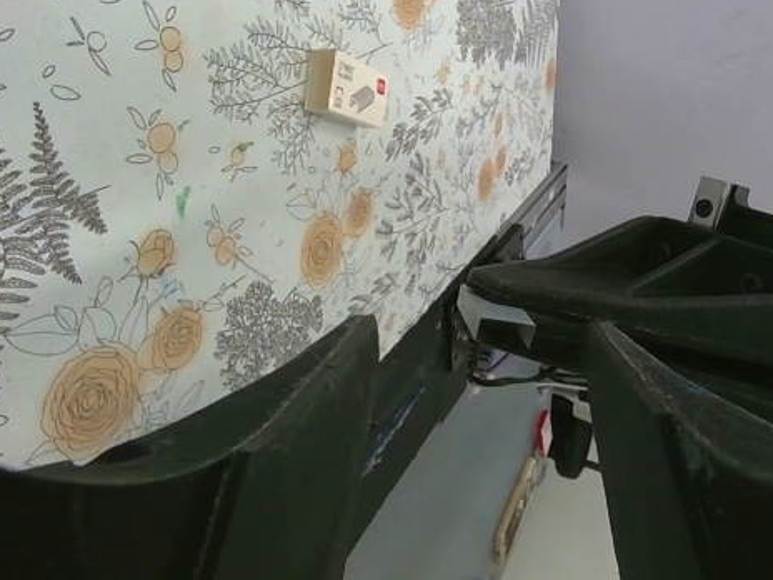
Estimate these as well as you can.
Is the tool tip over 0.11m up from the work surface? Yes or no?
yes

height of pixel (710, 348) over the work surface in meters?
~0.203m

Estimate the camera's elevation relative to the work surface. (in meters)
~0.198m

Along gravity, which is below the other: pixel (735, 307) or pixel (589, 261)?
pixel (589, 261)

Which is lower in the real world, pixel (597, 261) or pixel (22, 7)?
pixel (22, 7)

